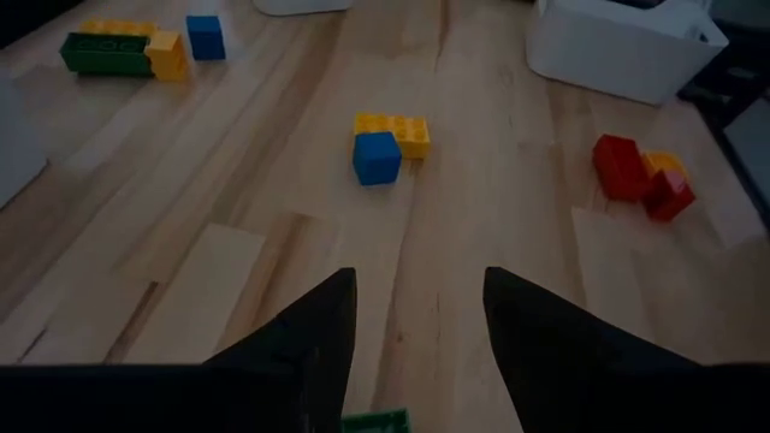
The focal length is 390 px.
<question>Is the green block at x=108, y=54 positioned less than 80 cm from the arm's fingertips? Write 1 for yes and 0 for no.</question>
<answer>1</answer>
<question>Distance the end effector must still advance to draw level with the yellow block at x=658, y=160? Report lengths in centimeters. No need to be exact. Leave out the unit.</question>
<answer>26</answer>
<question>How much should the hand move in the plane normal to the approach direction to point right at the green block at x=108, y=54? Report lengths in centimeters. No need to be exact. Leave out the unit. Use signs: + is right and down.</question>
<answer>[-25, -8]</answer>
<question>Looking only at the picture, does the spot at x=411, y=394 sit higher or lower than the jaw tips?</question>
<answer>lower</answer>
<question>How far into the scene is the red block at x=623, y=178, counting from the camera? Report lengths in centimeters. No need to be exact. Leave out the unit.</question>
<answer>34</answer>
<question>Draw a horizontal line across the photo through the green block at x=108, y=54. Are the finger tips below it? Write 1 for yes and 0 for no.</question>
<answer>1</answer>
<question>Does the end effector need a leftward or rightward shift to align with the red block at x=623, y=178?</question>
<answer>right</answer>
